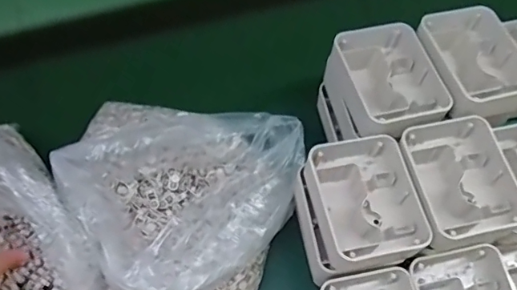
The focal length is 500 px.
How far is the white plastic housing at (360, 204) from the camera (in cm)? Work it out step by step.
Endpoints: (347, 140), (385, 265)
Physical span ≈ 13.9 cm
Span in the image = √((385 − 347)² + (265 − 140)²) = 131 px
Depth = focal length × physical span / span in the image = 500 × 13.9 / 131 = 53.1 cm
